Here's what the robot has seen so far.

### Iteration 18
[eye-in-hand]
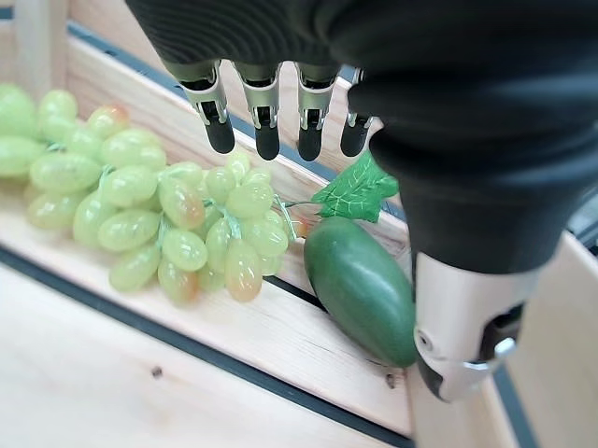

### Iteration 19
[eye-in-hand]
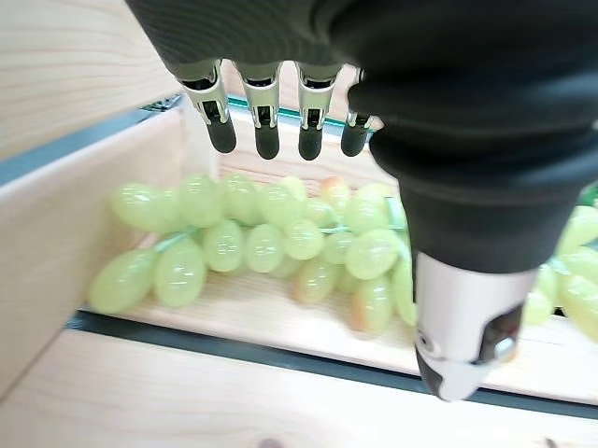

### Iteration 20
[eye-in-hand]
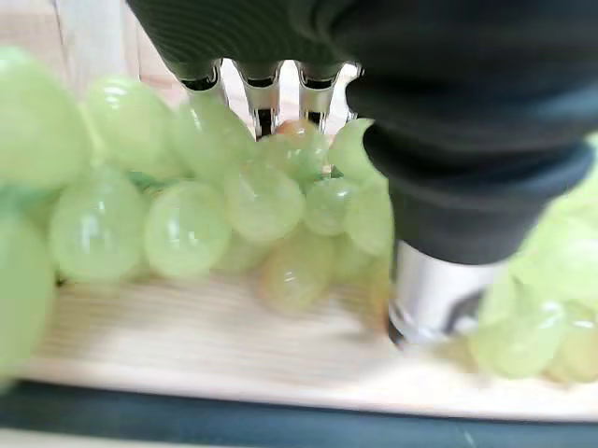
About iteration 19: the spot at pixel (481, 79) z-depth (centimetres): 4.1
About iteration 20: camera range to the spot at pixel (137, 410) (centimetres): 8.0
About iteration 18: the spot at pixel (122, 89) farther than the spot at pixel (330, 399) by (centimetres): 5.6
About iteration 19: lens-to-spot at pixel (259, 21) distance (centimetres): 6.1
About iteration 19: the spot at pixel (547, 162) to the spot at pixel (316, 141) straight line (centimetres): 12.3
